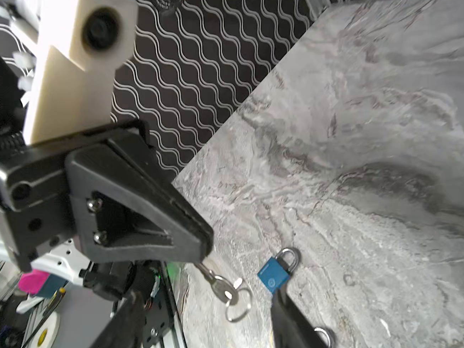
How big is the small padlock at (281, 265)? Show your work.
Real size: about 6.3 cm
Opposite edges: (263, 283), (297, 252)
Size in pixels = sqrt((297 - 263)^2 + (283 - 252)^2) = 46 px
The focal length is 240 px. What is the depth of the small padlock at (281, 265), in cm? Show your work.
Depth = focal length * real size / size in pixels = 240 * 6.3 / 46 = 32.9 cm
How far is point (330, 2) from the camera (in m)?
0.667
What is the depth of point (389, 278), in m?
0.261
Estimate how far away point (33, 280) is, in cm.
71.0
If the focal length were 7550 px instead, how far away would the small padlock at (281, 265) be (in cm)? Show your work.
Depth = focal length * real size / size in pixels = 7550 * 6.3 / 46 = 1034.0 cm
